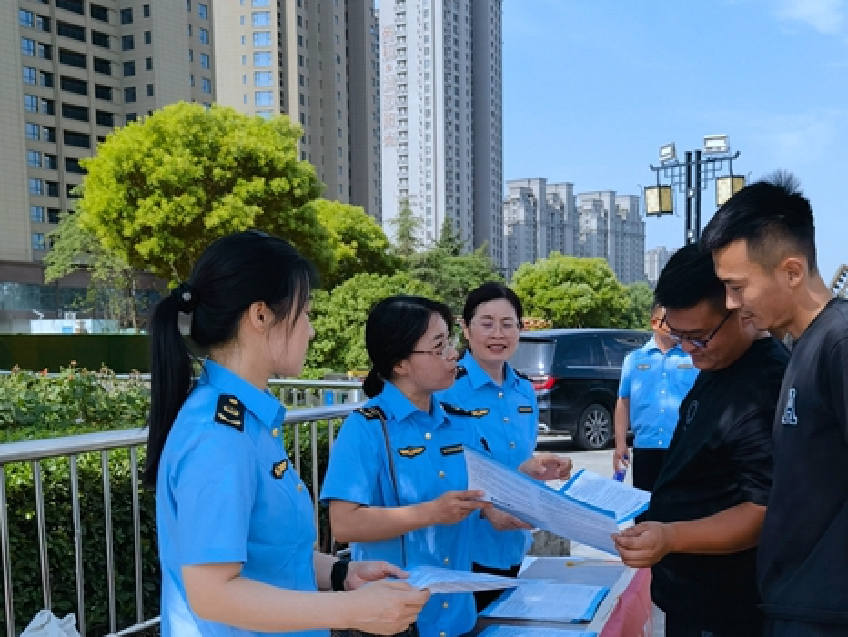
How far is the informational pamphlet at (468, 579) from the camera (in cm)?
200.0
